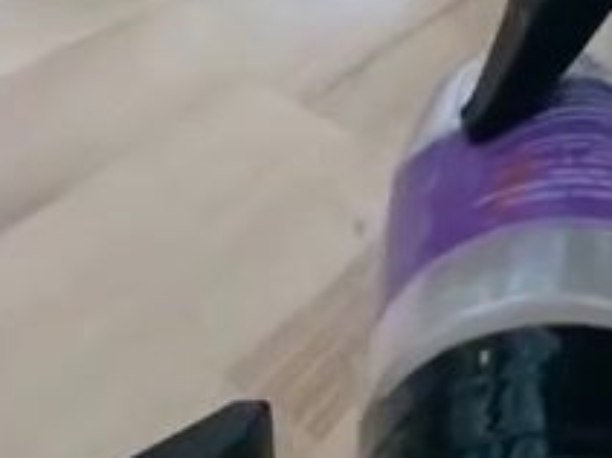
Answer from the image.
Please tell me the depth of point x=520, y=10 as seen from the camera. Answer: 13.6cm
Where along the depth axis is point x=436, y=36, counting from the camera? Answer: 34.1cm
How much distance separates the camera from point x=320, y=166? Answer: 27.4cm
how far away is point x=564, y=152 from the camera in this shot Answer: 12.3cm
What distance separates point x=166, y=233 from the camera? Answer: 24.3cm
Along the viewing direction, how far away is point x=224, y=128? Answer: 27.9cm
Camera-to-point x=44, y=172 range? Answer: 25.3cm
